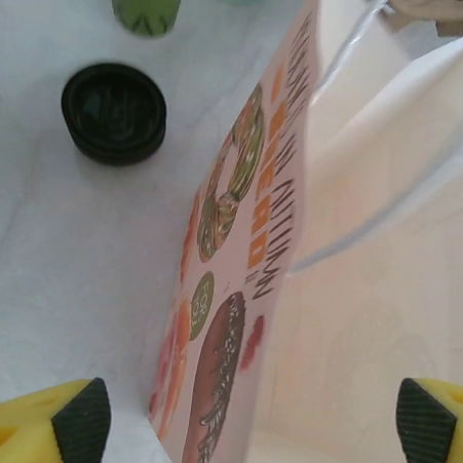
> If I'm looking through this camera, how far away is the black lid? Tell me briefly.
Close to 14.7 inches.
> The black lid width? Answer in a sentence.
I'd estimate 3.5 inches.
